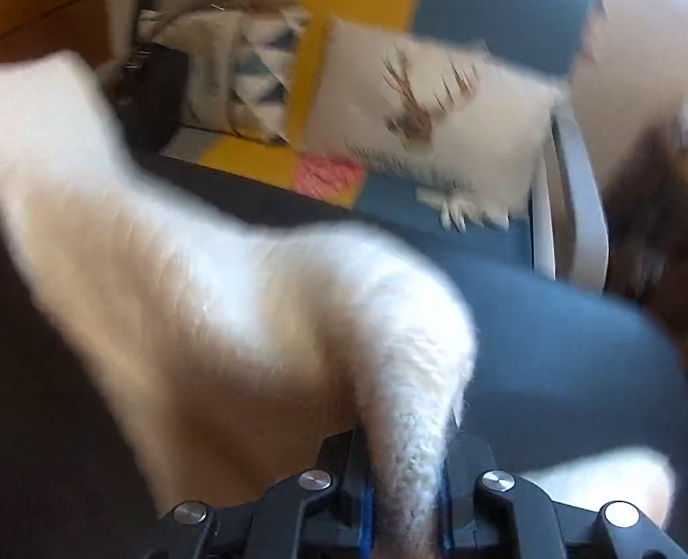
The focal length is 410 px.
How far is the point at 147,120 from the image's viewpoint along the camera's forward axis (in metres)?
0.778

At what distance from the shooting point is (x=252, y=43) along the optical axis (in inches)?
29.45

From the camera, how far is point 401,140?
2.596 feet

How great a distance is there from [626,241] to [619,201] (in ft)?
0.527

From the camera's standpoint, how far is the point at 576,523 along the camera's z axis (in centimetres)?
5.8

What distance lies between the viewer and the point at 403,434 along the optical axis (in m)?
0.083

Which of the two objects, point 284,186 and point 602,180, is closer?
point 284,186

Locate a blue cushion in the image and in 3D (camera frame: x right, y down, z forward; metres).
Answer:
[578,359], at (0.269, 0.093, 0.409)

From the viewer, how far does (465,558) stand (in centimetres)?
5.9

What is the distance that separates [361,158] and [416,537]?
2.752 feet

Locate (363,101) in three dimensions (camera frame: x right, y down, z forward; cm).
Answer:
(3.0, -36.3, 77.7)

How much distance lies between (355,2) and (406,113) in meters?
0.293

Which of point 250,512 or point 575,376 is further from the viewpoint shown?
point 575,376

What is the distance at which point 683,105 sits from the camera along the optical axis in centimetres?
81.0

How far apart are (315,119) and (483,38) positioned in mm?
405

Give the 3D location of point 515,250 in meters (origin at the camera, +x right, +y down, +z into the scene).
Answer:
(0.352, -0.062, 0.786)

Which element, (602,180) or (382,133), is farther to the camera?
(602,180)

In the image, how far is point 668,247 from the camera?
2.863 ft
